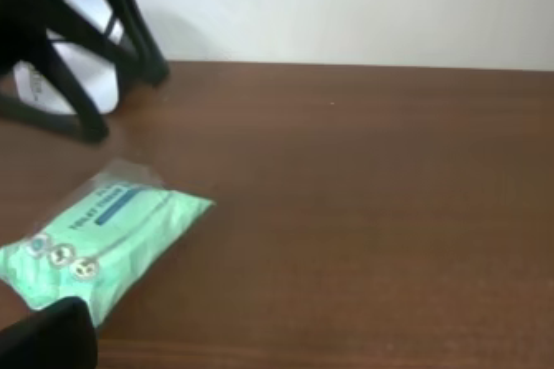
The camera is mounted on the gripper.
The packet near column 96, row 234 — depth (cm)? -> 30.1 cm
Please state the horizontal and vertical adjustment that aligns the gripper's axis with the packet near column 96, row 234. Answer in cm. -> left 14.9 cm, then down 10.6 cm
